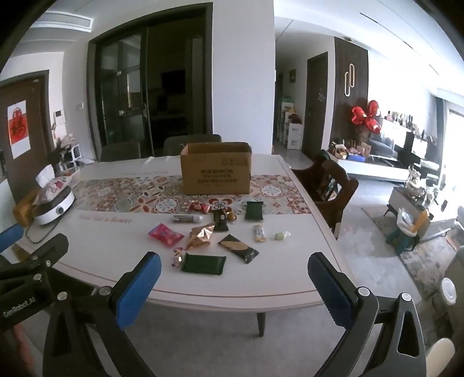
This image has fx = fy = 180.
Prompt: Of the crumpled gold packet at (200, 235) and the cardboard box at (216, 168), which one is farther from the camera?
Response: cardboard box

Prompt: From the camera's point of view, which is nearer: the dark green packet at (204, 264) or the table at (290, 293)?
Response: table

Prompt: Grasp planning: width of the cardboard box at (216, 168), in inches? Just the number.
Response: 9.0

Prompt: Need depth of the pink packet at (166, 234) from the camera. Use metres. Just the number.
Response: 0.417

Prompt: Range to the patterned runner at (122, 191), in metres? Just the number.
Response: 0.651

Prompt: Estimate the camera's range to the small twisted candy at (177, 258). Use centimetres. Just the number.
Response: 36.0

